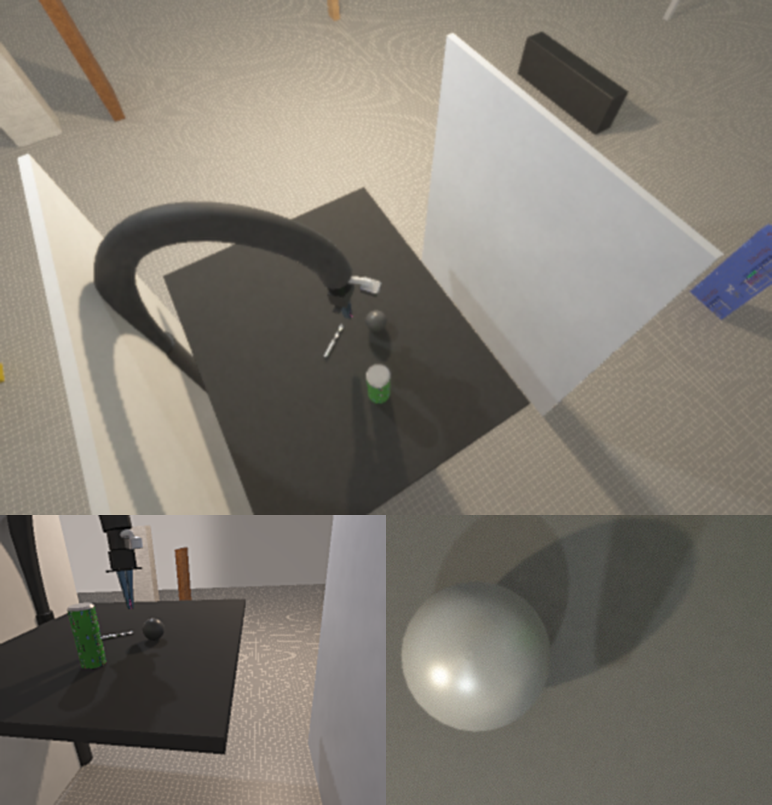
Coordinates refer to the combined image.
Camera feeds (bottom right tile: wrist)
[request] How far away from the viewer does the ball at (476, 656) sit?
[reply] About 17 cm from the camera.
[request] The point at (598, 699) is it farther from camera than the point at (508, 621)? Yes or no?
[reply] yes
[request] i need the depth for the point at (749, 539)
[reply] I'd say 23 cm.
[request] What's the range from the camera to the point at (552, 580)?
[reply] That's 23 cm.
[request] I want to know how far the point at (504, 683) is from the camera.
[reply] Approximately 17 cm.
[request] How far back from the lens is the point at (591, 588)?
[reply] The depth is 23 cm.
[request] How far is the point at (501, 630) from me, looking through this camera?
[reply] I'd say 17 cm.
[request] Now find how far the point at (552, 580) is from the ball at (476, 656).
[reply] Looks like 7 cm.
